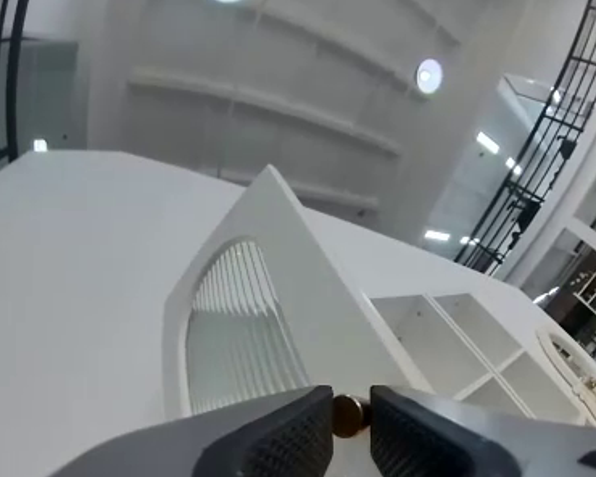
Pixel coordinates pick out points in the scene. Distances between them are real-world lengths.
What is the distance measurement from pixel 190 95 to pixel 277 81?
1323 millimetres

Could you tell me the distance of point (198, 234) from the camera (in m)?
1.058

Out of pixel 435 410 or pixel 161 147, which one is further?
pixel 161 147

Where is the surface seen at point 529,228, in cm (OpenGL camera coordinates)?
(351.0, 26.9, -274.3)

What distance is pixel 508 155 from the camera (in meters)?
4.438

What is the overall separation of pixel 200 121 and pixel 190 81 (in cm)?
61.4

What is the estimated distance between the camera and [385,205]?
5530 millimetres

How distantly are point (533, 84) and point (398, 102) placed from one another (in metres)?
2.720

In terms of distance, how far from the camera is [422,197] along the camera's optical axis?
516.8 cm

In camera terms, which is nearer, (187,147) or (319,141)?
(187,147)

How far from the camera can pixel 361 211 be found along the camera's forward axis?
559.9cm

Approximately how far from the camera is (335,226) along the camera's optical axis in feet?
5.197

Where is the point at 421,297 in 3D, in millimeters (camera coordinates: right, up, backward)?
(372, -177, -662)

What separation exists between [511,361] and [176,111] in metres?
4.445

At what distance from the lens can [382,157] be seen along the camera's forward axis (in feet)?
15.926

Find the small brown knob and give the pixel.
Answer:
[347, 414]

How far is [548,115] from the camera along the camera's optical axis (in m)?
2.776

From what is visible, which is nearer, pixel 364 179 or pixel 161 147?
pixel 161 147
